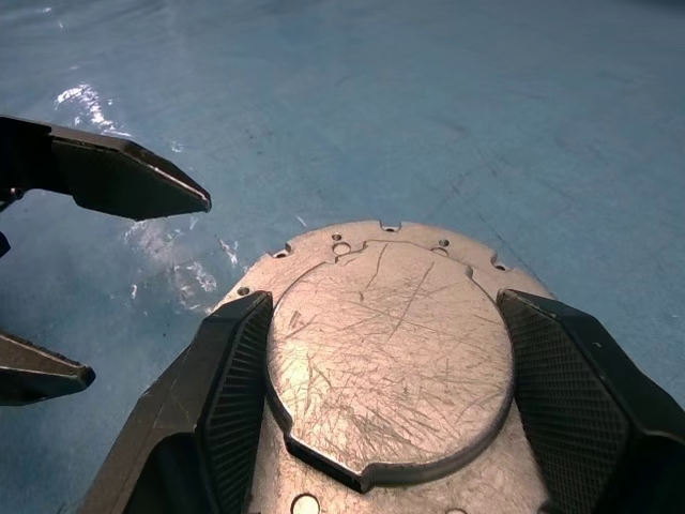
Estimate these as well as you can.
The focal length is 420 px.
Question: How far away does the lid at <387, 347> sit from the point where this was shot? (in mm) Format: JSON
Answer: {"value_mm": 92}

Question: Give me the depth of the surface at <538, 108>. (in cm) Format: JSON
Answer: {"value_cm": 25.5}

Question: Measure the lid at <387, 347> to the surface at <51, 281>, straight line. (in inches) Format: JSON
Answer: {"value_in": 6.5}

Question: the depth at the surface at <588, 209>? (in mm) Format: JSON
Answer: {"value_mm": 192}

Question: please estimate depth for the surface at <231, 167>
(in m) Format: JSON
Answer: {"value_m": 0.230}

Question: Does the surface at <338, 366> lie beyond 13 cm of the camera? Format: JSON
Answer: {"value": false}

